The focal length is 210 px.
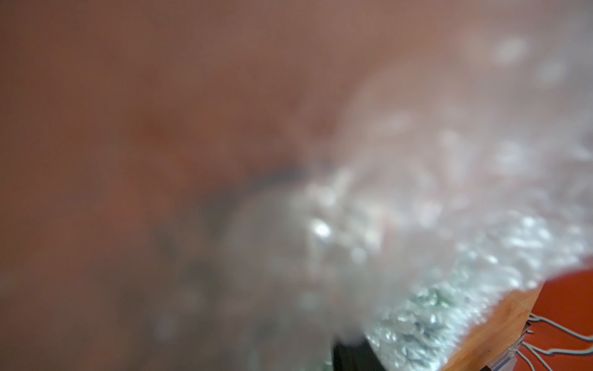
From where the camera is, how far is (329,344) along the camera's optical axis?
5.01 inches

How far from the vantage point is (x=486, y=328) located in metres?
0.321

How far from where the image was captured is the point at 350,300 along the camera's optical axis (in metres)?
0.129

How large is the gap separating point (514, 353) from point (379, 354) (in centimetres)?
65.4

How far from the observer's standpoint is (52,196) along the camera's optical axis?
0.224ft

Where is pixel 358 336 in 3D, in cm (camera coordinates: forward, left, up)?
(6.5, -1.9, -4.6)

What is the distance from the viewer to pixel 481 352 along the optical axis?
0.348 meters

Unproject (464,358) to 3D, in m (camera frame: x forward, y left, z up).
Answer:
(0.313, -0.252, -0.252)

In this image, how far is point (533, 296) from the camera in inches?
15.85

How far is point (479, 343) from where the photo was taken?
32.7 centimetres

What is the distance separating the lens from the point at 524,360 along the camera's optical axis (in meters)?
0.526

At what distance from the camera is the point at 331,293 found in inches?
4.88

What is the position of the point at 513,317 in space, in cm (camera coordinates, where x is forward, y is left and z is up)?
(38.0, -39.5, -23.5)
